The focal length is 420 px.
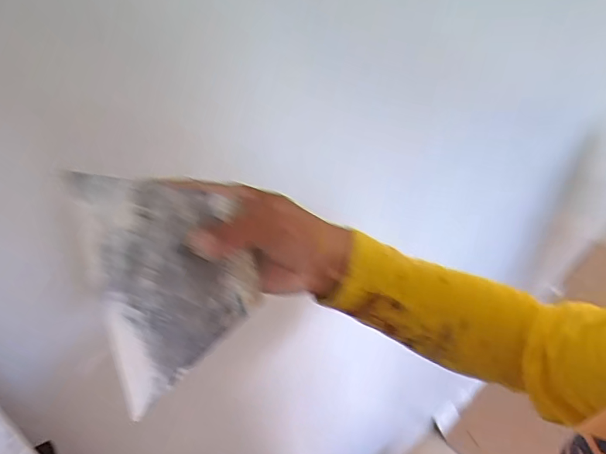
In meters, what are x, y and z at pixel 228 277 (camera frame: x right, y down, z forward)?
(-0.051, 0.035, 0.287)

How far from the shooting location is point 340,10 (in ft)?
1.03

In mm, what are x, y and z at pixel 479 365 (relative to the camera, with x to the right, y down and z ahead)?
(160, 125, 378)

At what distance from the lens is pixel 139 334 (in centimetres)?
25.3

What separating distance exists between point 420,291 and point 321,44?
0.24 meters

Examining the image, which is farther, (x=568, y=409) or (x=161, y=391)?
(x=568, y=409)

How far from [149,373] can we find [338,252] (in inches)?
6.09

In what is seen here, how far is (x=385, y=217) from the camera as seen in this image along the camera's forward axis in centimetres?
183.7

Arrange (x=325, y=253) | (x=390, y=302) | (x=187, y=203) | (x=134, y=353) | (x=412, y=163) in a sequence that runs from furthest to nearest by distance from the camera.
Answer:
(x=412, y=163)
(x=390, y=302)
(x=325, y=253)
(x=187, y=203)
(x=134, y=353)

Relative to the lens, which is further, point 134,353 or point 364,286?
point 364,286

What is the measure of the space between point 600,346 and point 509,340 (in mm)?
81

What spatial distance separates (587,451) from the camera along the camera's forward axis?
10.40 inches

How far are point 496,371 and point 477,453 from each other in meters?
1.48

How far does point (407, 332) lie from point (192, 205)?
216mm

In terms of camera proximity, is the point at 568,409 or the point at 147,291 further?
the point at 568,409

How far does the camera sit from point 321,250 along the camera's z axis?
308 mm

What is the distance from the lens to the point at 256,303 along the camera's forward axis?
298 mm

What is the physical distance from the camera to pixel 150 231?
0.26 metres

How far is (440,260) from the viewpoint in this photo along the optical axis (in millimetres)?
2125

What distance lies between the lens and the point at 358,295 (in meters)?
0.35

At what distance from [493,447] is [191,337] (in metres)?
1.71

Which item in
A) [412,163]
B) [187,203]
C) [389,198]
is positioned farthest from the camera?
[389,198]

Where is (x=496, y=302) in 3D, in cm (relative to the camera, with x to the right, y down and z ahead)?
(18.0, 7.0, 38.9)
